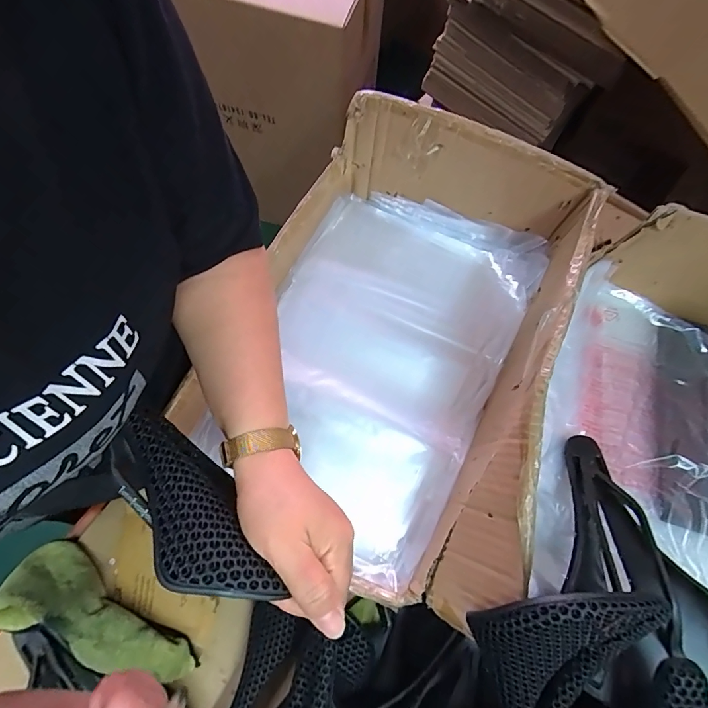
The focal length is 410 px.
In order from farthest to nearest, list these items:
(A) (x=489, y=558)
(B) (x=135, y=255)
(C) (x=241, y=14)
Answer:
(C) (x=241, y=14)
(A) (x=489, y=558)
(B) (x=135, y=255)

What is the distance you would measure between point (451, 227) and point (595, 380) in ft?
0.84

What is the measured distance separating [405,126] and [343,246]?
0.16m

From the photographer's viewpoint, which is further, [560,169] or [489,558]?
[560,169]

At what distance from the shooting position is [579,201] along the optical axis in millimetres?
412

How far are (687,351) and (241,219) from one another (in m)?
0.53

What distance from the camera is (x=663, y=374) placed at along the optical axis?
18.78 inches

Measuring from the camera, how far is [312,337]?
48.9cm

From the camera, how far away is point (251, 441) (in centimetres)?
27.5

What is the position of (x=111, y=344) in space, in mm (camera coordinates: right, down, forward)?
(-121, -5, 202)

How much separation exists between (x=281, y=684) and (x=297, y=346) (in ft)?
1.21

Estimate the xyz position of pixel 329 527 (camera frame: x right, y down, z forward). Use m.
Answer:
(-0.016, 0.110, 0.258)

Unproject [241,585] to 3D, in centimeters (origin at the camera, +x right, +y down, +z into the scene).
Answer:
(-6.4, 13.2, 23.1)

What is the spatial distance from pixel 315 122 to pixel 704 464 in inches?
41.47

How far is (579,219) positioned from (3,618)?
72.9 cm

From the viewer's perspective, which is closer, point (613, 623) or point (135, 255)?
point (135, 255)

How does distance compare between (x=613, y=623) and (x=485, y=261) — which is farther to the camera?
(x=485, y=261)

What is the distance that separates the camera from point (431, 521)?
426 mm

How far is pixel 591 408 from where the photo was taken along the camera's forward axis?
0.47 m

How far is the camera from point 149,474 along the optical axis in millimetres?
267

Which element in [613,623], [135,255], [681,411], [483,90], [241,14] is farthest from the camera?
[241,14]

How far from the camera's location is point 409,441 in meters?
0.46

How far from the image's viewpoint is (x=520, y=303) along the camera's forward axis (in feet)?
1.62
